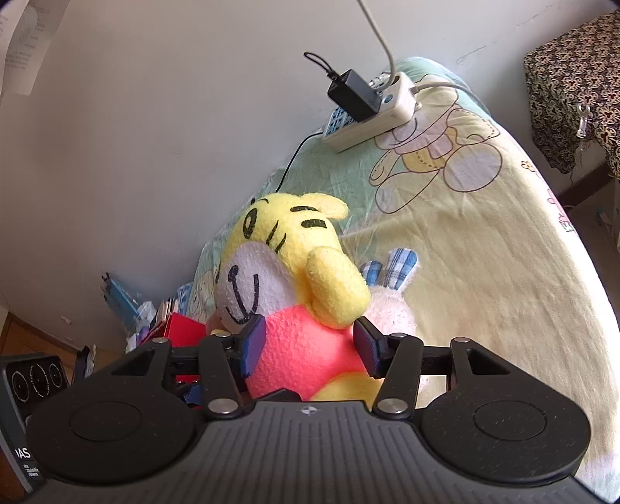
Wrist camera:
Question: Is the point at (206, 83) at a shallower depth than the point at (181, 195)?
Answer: yes

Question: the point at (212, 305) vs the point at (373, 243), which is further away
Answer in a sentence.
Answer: Seen from the camera, of the point at (212, 305) and the point at (373, 243) the further one is the point at (212, 305).

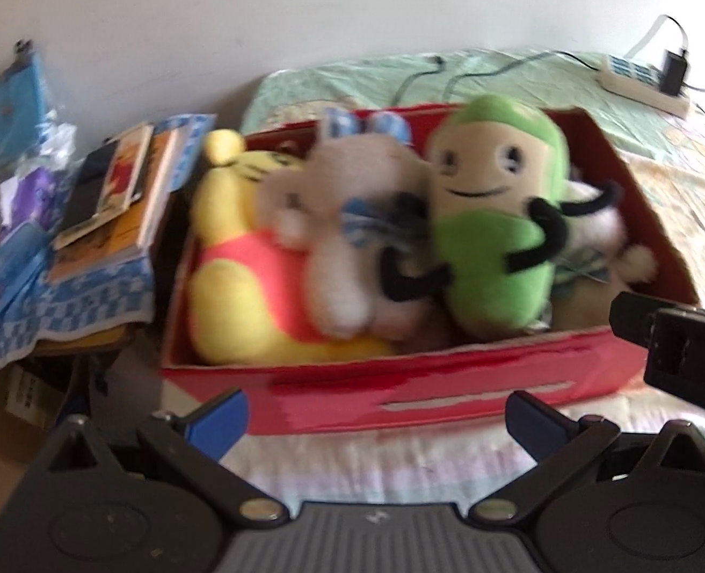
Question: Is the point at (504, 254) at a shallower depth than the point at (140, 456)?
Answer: no

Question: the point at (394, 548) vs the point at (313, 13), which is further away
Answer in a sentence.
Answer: Seen from the camera, of the point at (394, 548) and the point at (313, 13) the further one is the point at (313, 13).

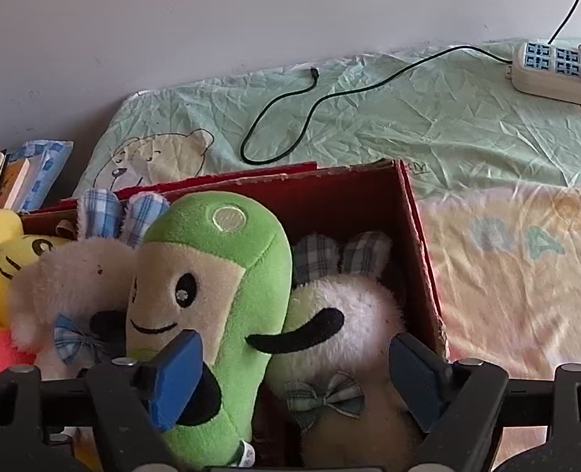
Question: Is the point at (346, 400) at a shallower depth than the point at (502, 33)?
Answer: yes

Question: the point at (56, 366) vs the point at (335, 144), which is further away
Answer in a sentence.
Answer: Seen from the camera, of the point at (56, 366) and the point at (335, 144) the further one is the point at (335, 144).

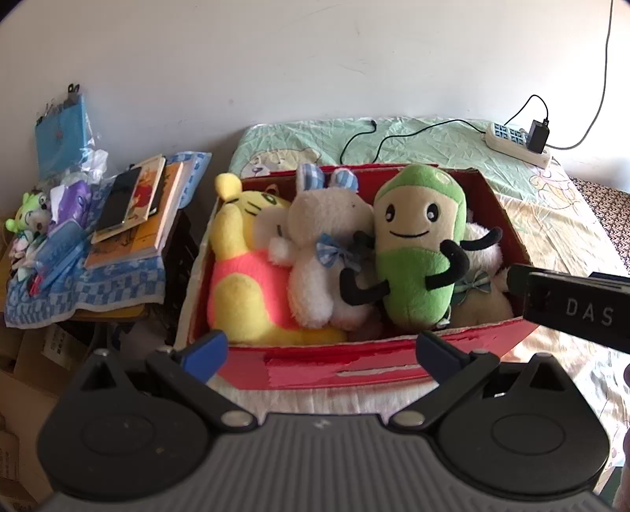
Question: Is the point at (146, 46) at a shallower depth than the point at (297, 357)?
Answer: no

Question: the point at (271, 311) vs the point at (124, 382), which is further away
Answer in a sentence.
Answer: Seen from the camera, of the point at (271, 311) and the point at (124, 382) the further one is the point at (271, 311).

